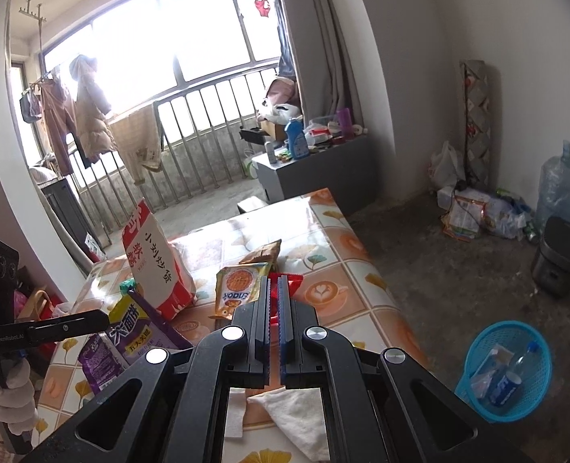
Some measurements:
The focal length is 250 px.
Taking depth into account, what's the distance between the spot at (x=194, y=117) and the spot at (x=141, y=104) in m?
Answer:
0.54
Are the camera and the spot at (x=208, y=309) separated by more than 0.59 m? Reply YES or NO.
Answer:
NO
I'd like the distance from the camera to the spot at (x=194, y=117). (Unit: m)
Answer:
1.98
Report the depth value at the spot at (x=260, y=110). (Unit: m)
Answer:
1.50
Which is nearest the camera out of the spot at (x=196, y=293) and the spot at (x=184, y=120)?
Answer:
spot at (x=196, y=293)
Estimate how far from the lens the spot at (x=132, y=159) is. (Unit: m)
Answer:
1.86
